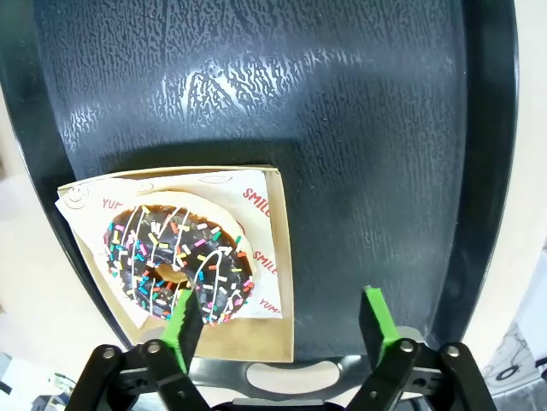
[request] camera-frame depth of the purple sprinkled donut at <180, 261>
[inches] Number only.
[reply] 5.9
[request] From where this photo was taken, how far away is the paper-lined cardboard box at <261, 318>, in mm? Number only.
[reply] 194
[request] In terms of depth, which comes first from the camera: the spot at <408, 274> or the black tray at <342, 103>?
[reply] black tray at <342, 103>
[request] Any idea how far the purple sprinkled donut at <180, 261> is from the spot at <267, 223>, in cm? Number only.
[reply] 4.8
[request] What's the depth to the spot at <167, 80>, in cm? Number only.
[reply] 14.7
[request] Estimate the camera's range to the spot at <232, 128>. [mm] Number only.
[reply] 158
